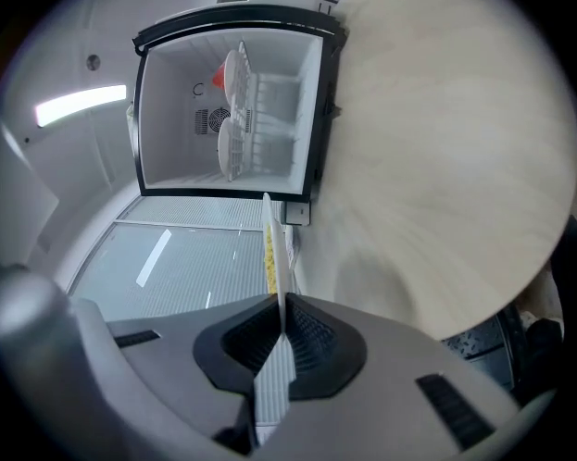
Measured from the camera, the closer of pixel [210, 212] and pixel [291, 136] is pixel [291, 136].
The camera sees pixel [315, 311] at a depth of 0.079 metres.
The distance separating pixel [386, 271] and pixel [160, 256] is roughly 1.138 metres.
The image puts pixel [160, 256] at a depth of 0.730 metres.
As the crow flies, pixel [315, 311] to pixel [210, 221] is 1.121 metres.
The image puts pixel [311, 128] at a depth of 0.257 metres.
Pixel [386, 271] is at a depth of 0.141 metres.
